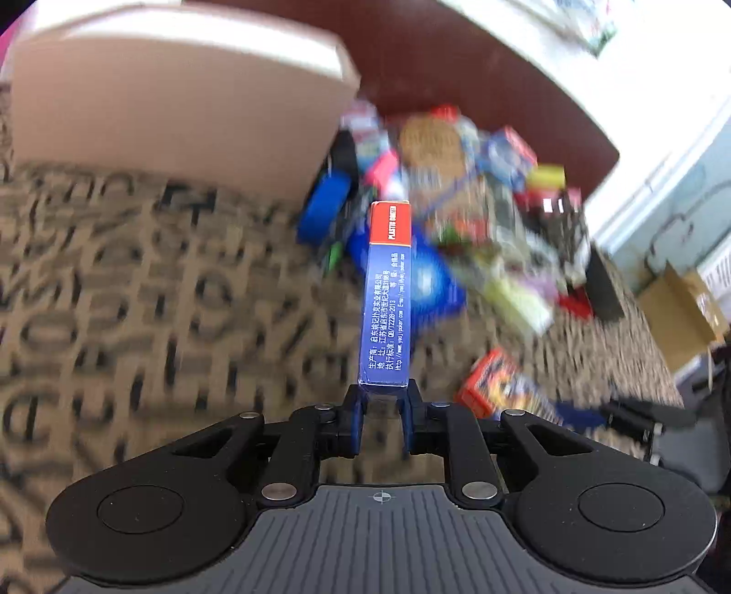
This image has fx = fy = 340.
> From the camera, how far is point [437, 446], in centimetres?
around 10 centimetres
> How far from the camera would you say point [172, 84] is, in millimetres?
around 162 millimetres
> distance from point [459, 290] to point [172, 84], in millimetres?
around 256 millimetres
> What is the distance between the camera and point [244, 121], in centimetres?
around 20 centimetres
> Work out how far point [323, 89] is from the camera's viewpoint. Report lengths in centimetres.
around 20 centimetres
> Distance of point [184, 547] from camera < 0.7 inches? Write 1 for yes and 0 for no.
0
